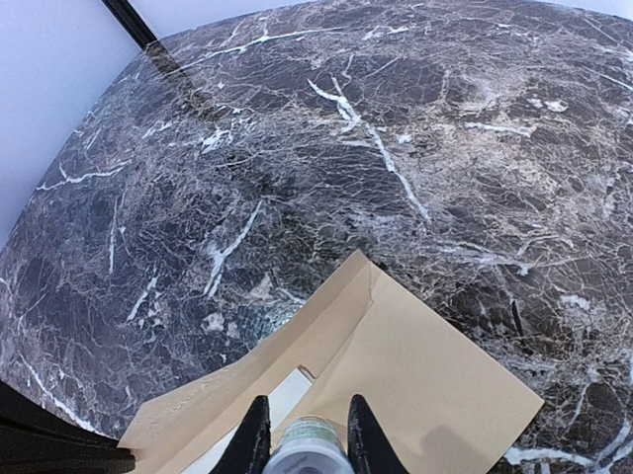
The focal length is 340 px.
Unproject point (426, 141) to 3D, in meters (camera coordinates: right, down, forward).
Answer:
(0.073, -0.059, 0.193)

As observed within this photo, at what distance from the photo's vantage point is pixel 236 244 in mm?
209

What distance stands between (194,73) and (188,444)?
0.384 meters

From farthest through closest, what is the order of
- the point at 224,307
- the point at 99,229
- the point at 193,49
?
the point at 193,49 → the point at 99,229 → the point at 224,307

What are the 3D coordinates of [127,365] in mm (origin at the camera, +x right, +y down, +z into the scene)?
(-122, 87, 197)

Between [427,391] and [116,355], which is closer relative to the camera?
[427,391]

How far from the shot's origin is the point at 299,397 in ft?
0.482

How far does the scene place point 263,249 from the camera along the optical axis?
0.200 meters

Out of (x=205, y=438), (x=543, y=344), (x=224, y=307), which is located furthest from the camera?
(x=224, y=307)

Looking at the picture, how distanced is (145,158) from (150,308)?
0.551 feet

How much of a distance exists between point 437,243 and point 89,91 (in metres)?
0.645

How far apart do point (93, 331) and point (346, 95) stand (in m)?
0.269

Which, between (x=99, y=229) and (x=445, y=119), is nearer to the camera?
(x=445, y=119)

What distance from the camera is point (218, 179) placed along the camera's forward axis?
0.246 m

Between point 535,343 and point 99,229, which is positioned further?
point 99,229

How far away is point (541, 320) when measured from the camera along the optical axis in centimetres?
12.5

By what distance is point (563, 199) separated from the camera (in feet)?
0.472

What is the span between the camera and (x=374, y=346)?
148mm

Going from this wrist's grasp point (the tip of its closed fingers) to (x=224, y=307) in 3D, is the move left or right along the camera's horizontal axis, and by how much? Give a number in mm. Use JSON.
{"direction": "left", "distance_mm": 49}

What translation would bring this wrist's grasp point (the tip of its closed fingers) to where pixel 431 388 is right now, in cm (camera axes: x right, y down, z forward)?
(5.3, 1.3, 3.7)

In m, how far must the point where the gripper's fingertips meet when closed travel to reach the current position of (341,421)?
0.054

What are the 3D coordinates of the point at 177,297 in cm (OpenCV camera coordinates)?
(-8.4, 3.9, 20.7)

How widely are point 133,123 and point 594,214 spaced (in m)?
0.451

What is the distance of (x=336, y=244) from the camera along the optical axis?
0.183 metres

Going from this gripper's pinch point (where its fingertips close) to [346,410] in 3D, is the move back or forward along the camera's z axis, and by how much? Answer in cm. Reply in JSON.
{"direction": "forward", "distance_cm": 4.5}

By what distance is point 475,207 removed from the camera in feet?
0.532

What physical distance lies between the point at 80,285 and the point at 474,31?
0.411 metres
